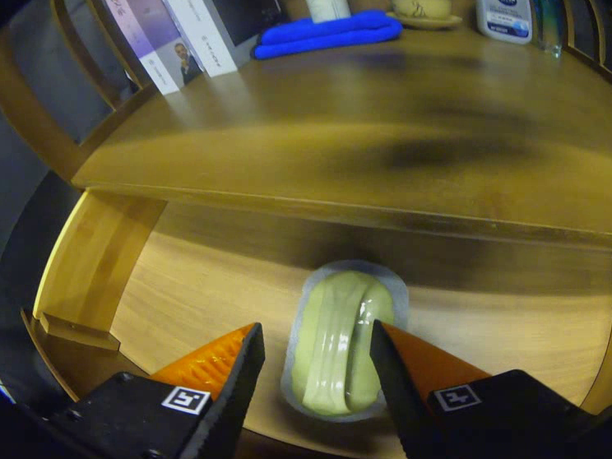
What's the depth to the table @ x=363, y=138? 105 millimetres
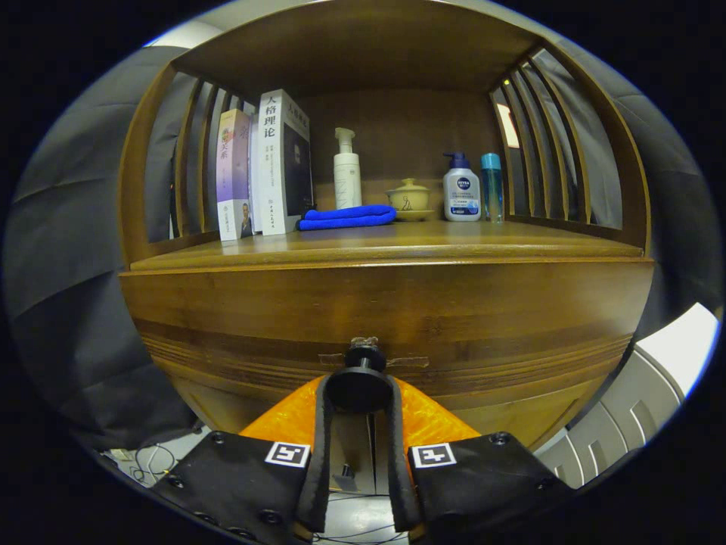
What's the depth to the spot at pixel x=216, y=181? 296 millimetres
